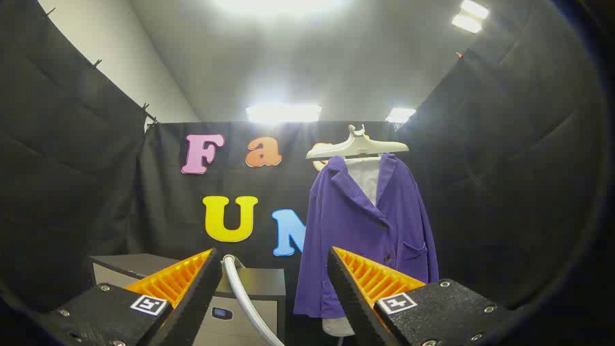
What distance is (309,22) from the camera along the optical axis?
5.638 feet

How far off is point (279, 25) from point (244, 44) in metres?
0.435

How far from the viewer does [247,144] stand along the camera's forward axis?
140.0 centimetres

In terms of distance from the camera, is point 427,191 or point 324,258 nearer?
point 324,258

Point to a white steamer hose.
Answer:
(250, 309)

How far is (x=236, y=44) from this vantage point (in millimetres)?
1850

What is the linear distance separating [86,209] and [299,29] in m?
2.386

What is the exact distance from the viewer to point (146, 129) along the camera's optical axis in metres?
1.169

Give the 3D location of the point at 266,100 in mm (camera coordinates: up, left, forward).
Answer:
(1163, 551, 2946)

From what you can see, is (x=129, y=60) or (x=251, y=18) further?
(x=251, y=18)

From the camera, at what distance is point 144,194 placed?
0.999m

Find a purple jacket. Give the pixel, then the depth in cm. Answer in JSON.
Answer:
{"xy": [366, 236], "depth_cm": 63.7}

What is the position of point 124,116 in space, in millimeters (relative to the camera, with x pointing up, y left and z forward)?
(359, 1053, 944)

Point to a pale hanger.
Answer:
(357, 146)

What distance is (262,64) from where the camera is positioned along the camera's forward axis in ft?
7.311

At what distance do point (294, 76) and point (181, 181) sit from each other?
2072 mm

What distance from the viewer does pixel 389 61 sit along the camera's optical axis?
2.359m

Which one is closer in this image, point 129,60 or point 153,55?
point 129,60

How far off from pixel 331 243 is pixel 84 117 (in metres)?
1.215

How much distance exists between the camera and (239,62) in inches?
84.06
